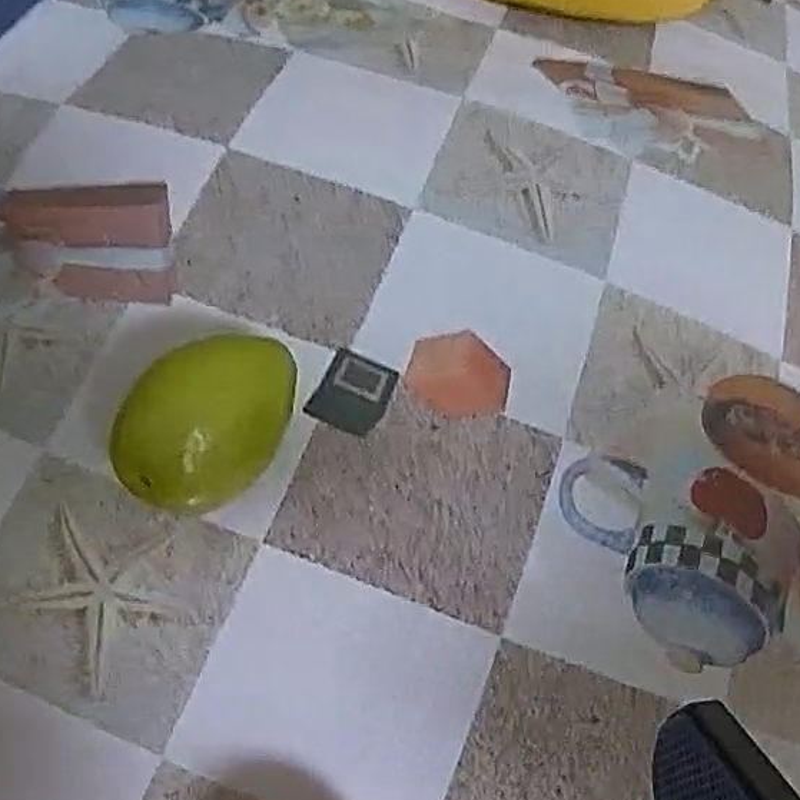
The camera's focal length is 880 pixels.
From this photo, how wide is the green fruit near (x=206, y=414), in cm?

I'd say 3.8 cm.

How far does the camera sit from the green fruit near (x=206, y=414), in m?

The depth is 0.207 m.

